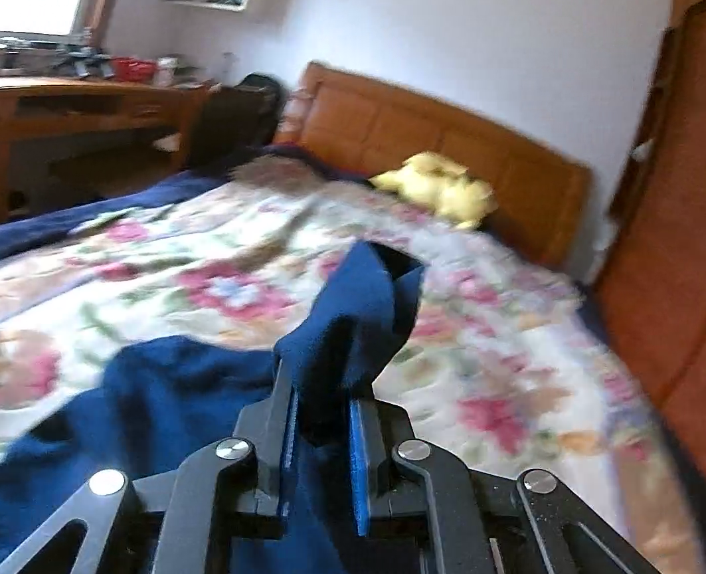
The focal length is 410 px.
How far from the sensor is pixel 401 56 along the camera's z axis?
5.772 feet

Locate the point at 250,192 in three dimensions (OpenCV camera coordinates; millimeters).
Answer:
(-318, -292, 1222)

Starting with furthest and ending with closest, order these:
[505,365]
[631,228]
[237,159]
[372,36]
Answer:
1. [372,36]
2. [237,159]
3. [631,228]
4. [505,365]

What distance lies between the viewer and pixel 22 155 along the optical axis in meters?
1.002

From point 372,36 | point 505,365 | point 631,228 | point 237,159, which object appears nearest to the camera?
point 505,365

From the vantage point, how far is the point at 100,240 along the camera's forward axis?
64.6 centimetres

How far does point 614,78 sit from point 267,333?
2.079 metres

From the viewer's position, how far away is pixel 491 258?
1.515 m

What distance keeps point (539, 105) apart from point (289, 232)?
1480mm

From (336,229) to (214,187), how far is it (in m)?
0.389

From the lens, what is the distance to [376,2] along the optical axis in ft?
5.503

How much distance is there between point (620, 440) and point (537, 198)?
57.09 inches

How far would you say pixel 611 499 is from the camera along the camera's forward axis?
1.569 ft

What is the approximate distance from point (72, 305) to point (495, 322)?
886 millimetres

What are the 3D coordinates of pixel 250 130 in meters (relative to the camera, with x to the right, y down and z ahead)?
(-0.455, -0.703, 1.702)

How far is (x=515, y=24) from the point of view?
1.592m

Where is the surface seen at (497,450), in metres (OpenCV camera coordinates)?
(0.222, 0.250, 0.563)

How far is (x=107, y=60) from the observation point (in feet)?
4.190

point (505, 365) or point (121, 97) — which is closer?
point (505, 365)

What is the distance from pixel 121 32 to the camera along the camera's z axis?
1.494 m

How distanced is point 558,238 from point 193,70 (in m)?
2.093

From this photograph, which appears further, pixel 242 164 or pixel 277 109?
pixel 277 109

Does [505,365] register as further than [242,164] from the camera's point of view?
No
